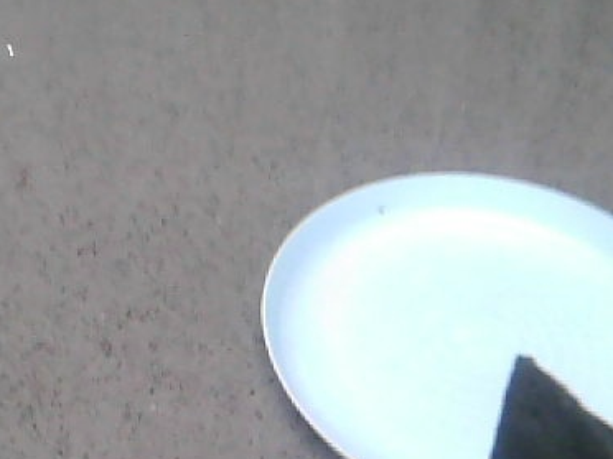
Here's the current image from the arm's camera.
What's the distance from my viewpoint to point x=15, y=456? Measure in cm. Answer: roughly 29.9 cm
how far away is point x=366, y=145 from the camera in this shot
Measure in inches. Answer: roughly 18.0 in
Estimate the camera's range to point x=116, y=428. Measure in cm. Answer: roughly 31.2 cm
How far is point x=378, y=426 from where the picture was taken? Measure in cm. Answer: roughly 32.1 cm
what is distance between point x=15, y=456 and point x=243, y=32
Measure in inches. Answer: roughly 13.2 in
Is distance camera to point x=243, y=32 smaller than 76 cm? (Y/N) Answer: Y
